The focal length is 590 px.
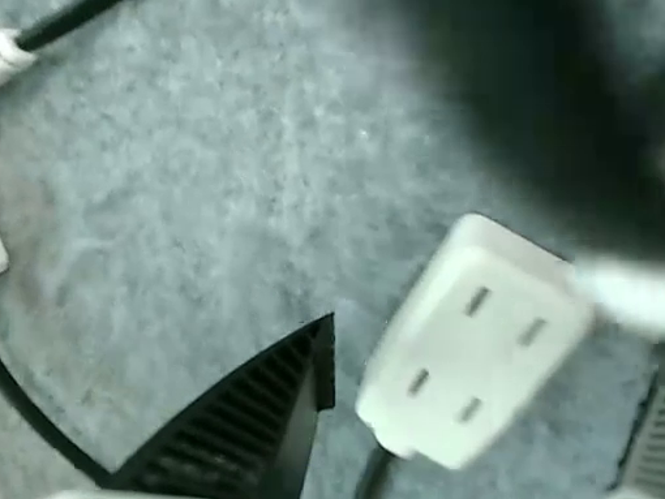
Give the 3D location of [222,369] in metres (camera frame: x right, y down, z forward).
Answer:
(-0.027, 0.030, 0.149)

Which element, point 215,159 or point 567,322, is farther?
point 215,159

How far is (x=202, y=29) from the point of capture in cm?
11.9

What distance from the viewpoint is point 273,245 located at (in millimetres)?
133

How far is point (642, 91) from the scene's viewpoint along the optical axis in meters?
0.103

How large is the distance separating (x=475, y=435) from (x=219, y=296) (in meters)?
0.066

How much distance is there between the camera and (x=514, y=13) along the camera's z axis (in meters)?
0.104

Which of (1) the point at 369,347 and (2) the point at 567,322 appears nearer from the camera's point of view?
(2) the point at 567,322

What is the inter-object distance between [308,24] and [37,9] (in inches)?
2.30

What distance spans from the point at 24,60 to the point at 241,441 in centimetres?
8.8

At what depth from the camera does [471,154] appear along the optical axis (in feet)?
0.376

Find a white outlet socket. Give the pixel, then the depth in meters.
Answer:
(471, 339), 0.110 meters

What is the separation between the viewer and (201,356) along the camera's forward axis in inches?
5.85

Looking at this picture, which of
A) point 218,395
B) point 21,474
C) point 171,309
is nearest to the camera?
point 218,395

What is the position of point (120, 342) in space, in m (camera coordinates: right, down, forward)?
(-0.053, 0.023, 0.153)

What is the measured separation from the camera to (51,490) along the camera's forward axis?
0.586 ft

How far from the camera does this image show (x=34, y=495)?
0.181 meters
